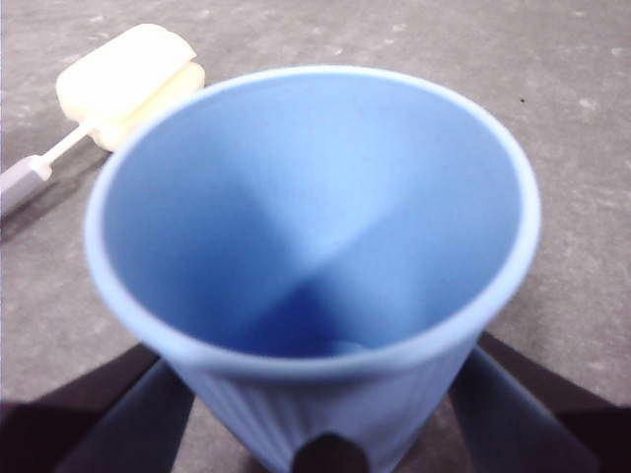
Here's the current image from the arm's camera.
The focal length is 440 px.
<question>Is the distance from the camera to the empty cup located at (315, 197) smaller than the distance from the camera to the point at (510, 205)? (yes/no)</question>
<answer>no</answer>
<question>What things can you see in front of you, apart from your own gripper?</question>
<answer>A blue cup and a pale sponge-like head on a handle</answer>
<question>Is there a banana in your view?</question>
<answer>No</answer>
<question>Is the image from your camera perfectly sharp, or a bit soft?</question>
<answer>A bit soft and blurry</answer>
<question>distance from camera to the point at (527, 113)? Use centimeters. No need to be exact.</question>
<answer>28 cm</answer>
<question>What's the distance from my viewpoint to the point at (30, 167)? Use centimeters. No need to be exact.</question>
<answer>23 cm</answer>
